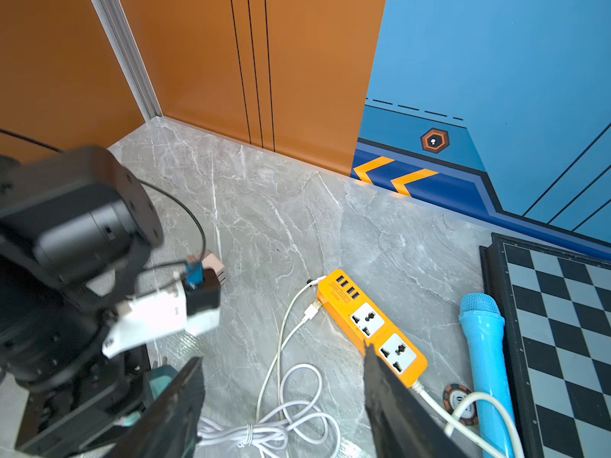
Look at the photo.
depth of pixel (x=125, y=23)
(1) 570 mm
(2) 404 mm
1
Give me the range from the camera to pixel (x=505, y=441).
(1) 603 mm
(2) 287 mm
2
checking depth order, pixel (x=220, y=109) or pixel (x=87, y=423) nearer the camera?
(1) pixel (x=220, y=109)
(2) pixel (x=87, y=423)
2
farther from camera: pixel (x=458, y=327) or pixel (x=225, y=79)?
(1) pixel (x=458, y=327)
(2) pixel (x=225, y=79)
2
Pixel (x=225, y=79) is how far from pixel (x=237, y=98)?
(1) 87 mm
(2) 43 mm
2
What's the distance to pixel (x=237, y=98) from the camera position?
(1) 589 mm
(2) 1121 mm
1
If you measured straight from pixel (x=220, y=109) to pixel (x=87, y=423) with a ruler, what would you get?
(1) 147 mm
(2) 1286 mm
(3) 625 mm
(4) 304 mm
3
